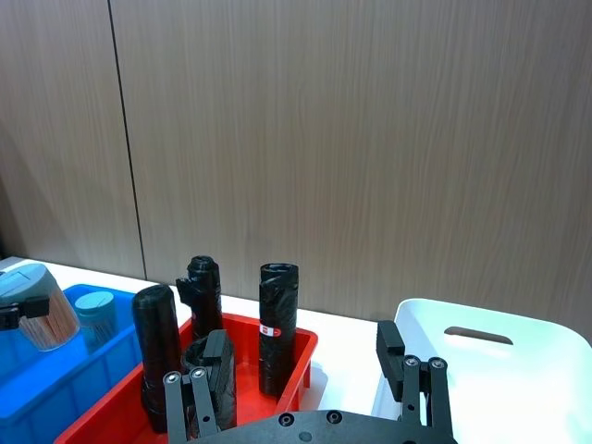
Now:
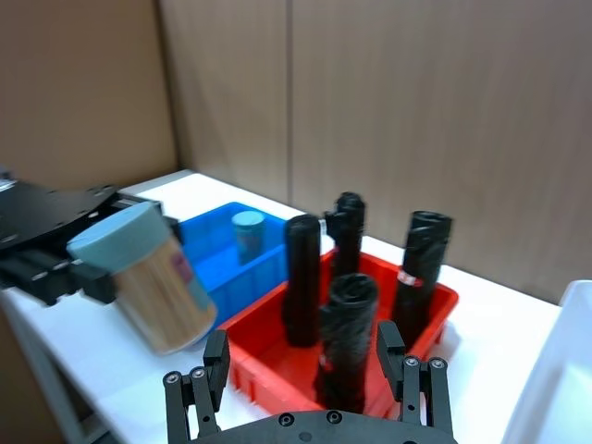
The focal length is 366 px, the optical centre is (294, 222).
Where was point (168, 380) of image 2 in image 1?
on the gripper
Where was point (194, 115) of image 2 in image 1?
[19, 194]
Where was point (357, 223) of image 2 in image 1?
[212, 285]
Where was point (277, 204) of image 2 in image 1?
[130, 280]
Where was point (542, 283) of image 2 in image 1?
[383, 309]
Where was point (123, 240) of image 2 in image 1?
out of view
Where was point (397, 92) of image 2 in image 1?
[235, 157]
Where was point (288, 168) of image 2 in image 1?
[138, 240]
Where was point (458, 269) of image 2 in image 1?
[316, 312]
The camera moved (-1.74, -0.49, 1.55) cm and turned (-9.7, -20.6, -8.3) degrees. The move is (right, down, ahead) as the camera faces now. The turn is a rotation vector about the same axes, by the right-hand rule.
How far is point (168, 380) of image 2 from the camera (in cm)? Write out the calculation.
In image 1: it moves with the camera, so can't triangulate
Depth by eye ≈ 13.5 cm
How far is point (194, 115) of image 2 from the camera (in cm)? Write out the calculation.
In image 1: (19, 194)
Lens distortion: small
Corrected for the turn = (19, 194) rotated by (9.7, 20.6, 8.3) degrees = (191, 114)
Shift in x = 191 - 194 = -3 px, too small to triangulate
Depth by eye ≈ 89.1 cm
